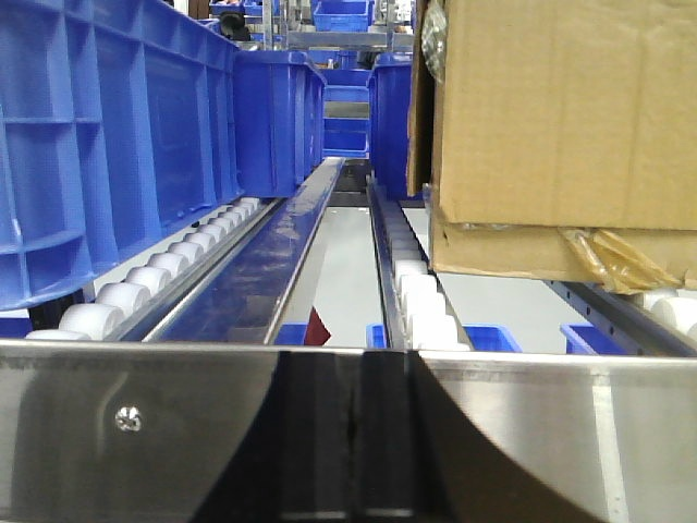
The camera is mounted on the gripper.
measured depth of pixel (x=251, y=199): 0.662m.
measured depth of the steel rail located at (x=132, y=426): 0.151m.
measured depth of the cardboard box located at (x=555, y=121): 0.303m.
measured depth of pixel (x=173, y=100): 0.428m.
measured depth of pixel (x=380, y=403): 0.090m.
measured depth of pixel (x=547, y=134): 0.304m.
